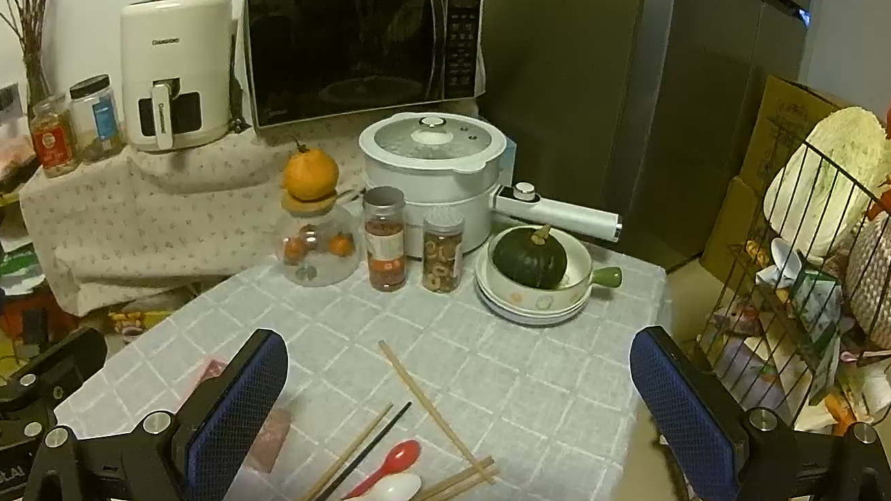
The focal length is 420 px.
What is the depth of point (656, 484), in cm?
57.5
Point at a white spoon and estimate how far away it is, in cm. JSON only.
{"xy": [395, 489], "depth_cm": 34.9}
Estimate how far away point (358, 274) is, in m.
0.64
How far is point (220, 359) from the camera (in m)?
0.47
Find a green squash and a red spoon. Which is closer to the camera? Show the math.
Green squash: at (532, 257), depth: about 54.3 cm
Red spoon: at (402, 455), depth: about 38.4 cm
Depths: 38.4 < 54.3
Answer: red spoon
